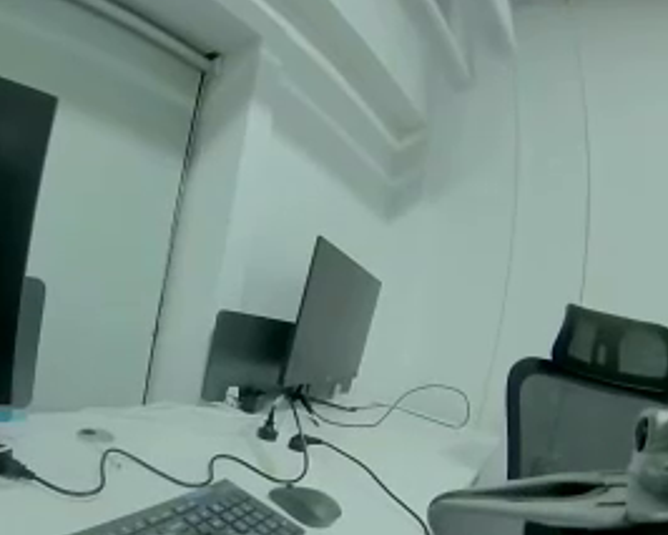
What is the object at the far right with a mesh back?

An office chair

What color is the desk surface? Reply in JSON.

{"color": "white"}

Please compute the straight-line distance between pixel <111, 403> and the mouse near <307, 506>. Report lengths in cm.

Close to 71.4 cm.

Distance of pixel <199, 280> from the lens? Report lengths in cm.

Close to 96.2 cm.

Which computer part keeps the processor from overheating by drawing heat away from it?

The heat sink

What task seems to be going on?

No clear task; just an office desk

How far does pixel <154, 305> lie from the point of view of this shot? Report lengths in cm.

Depth: 98.7 cm.

